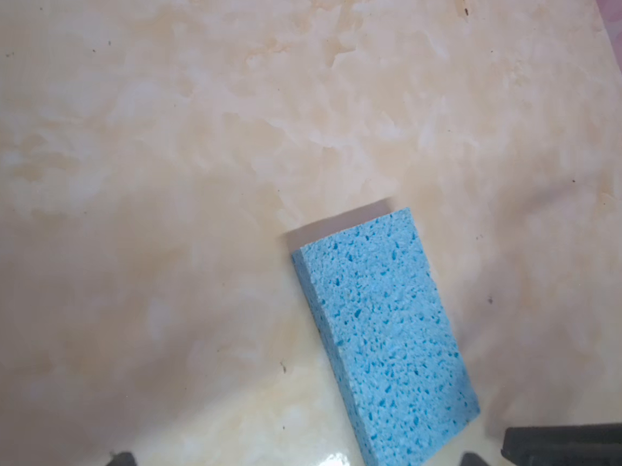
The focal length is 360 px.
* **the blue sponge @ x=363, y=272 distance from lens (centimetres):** 18.8
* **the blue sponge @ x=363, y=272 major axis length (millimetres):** 117
